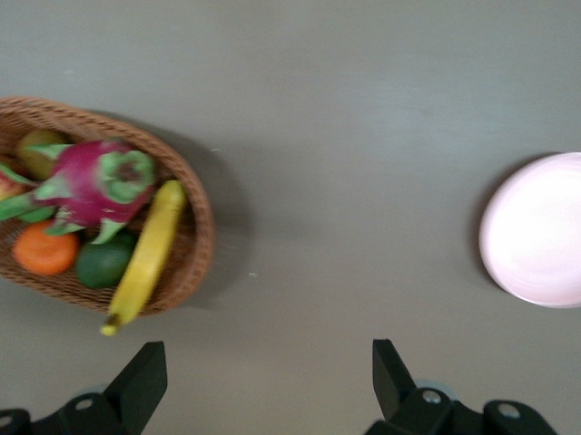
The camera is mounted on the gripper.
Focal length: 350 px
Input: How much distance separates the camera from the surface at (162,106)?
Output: Around 0.447 m.
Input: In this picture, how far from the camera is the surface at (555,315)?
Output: Around 0.477 m.
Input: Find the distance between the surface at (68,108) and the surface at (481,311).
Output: Around 0.584 m.
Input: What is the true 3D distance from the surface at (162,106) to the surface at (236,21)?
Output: Around 0.139 m.
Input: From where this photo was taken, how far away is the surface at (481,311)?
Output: Around 0.483 m.
